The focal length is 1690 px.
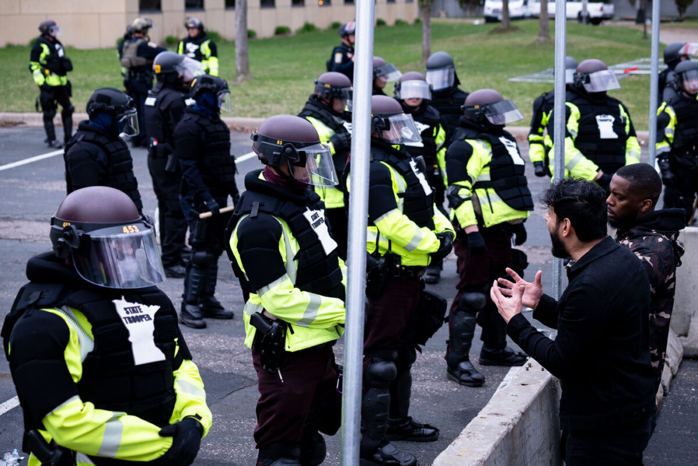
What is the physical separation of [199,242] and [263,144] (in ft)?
20.9

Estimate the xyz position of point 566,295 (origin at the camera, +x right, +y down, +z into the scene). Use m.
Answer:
(0.86, 0.25, 6.72)

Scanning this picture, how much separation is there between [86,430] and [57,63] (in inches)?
942

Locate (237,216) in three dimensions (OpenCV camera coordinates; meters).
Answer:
(-0.53, -0.08, 8.06)

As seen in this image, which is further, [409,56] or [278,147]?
[409,56]

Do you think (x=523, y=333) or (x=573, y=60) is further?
(x=573, y=60)

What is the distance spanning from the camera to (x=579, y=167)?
1564 cm

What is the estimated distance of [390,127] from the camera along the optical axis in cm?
1056

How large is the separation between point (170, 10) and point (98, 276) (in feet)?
215

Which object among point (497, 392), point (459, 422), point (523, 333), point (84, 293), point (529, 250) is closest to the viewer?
point (84, 293)

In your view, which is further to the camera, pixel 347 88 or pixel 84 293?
pixel 347 88

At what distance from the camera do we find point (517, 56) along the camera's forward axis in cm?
5930

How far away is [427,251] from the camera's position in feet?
34.0

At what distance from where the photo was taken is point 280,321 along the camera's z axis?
794cm

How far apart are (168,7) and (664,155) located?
52.7m

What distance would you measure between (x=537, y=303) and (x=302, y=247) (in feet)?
3.87

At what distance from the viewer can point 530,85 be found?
44.7m

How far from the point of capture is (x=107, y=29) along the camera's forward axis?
67.6 m

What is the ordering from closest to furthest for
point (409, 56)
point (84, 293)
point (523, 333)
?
point (84, 293) < point (523, 333) < point (409, 56)

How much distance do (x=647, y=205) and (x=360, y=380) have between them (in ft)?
10.9

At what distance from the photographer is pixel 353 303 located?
5676 mm

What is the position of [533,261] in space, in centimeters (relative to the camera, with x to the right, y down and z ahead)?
(199, 31, 1832)

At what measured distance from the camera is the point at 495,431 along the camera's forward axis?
7.49 m
